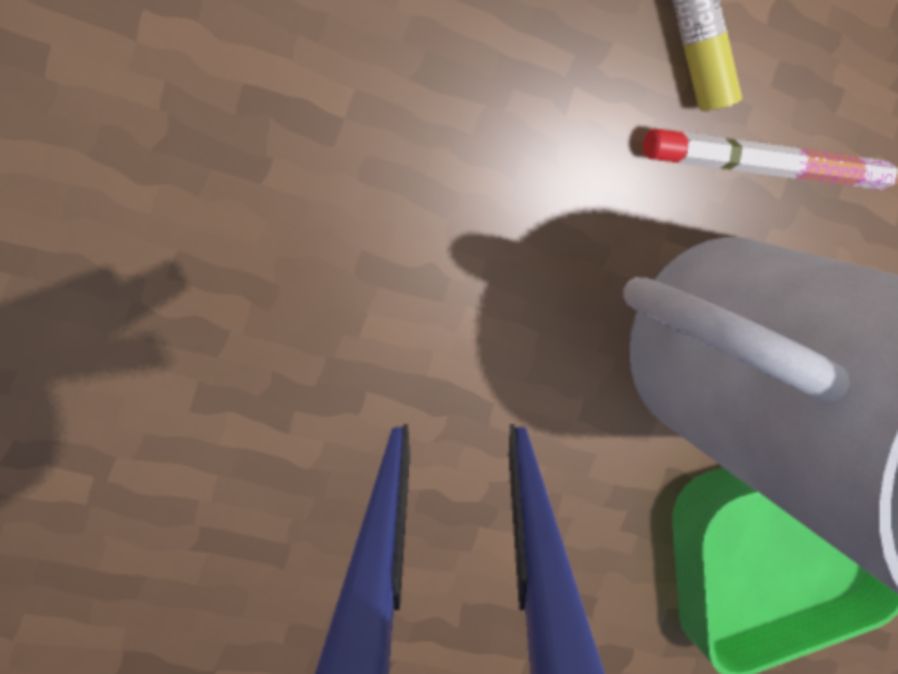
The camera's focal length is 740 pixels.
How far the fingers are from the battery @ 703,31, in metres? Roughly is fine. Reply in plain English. The gap from the gripper tips to the battery @ 703,31 is around 0.17 meters.
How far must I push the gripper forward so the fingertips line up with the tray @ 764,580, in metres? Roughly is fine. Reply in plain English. The forward distance from the fingertips along the gripper's pointing direction to the tray @ 764,580 is 0.08 meters.
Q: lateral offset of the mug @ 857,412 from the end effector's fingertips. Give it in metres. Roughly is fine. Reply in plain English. The side-to-side move that centers the gripper on the mug @ 857,412 is 0.09 meters right.
